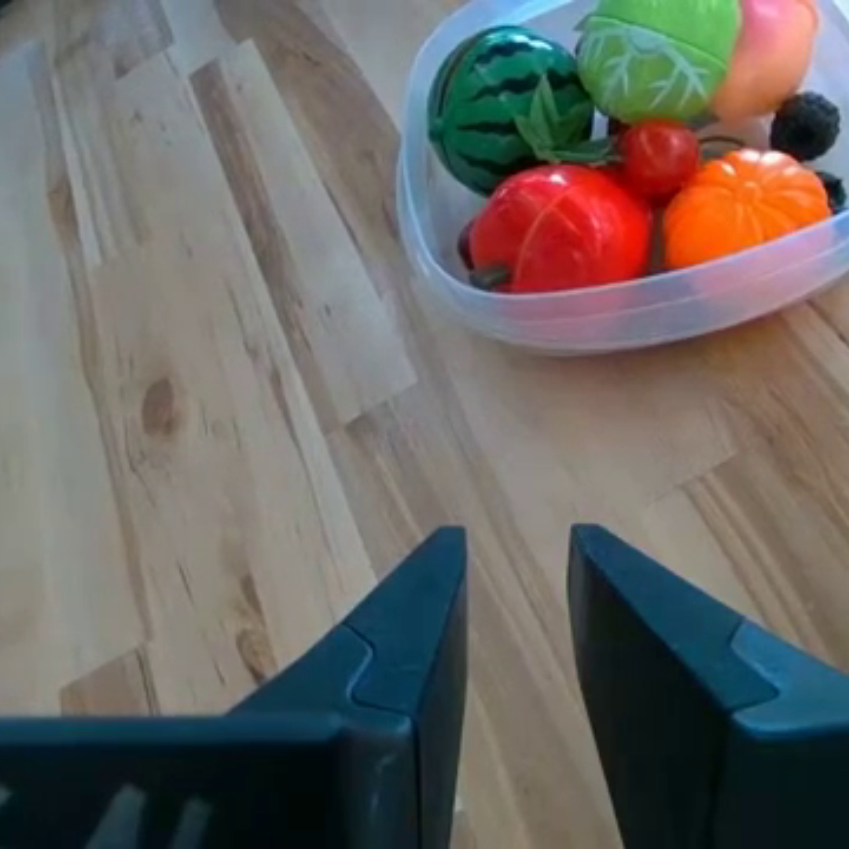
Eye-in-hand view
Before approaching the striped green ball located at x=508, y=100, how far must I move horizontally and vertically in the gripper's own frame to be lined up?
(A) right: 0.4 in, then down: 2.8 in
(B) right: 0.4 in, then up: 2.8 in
(B)
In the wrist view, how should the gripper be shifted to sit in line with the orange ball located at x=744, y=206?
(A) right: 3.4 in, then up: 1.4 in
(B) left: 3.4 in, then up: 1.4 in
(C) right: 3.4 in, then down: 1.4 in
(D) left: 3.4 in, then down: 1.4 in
(A)
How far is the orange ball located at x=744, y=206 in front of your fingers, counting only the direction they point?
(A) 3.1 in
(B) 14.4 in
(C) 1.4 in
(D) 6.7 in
(D)
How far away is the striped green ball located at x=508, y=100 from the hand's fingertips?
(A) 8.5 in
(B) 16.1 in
(A)
